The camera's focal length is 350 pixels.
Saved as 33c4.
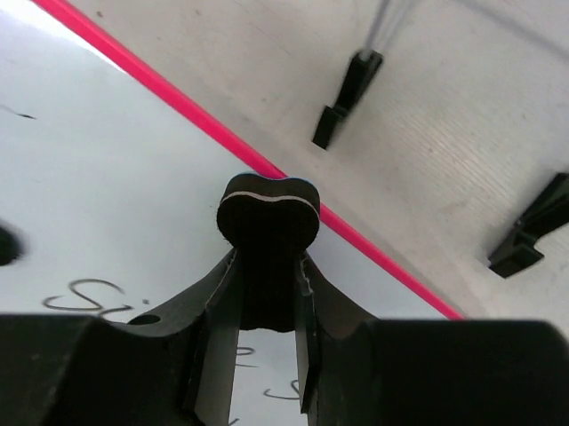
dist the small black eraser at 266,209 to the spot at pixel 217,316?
5.4 centimeters
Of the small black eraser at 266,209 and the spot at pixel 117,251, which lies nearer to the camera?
the small black eraser at 266,209
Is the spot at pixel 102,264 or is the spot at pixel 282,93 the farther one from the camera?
the spot at pixel 282,93
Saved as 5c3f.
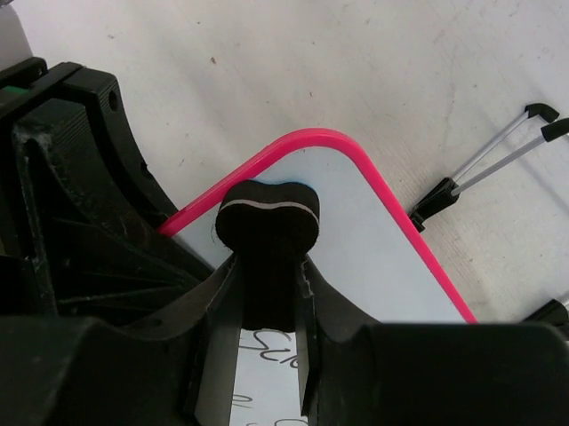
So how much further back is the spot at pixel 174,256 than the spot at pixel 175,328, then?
8.0 centimeters
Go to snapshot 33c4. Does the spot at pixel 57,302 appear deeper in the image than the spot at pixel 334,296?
yes
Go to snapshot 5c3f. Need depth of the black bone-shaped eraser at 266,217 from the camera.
12.8 centimeters
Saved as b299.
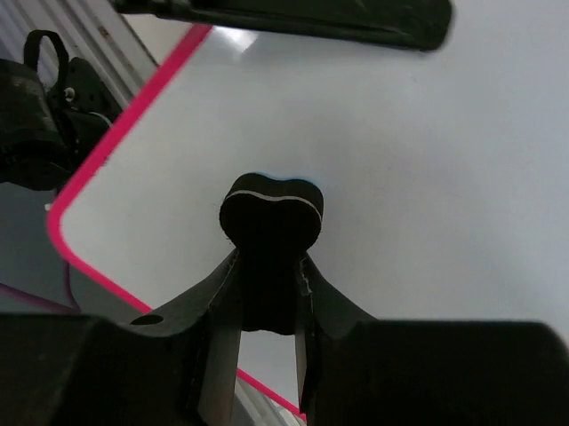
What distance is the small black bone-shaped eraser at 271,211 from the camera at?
13.0 centimeters
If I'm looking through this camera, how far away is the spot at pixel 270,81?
12.0 centimeters
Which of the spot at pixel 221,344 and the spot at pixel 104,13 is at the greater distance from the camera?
the spot at pixel 104,13
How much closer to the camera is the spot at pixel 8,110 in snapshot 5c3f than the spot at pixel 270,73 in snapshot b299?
2.2 centimeters
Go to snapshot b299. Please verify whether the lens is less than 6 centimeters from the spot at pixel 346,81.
no
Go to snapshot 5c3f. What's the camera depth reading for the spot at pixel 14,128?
9.5 centimeters
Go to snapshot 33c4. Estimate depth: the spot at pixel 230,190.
13.2 centimeters
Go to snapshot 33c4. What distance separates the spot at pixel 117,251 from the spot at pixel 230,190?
6.1 centimeters
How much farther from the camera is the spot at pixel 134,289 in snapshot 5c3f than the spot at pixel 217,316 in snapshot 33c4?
6.7 centimeters
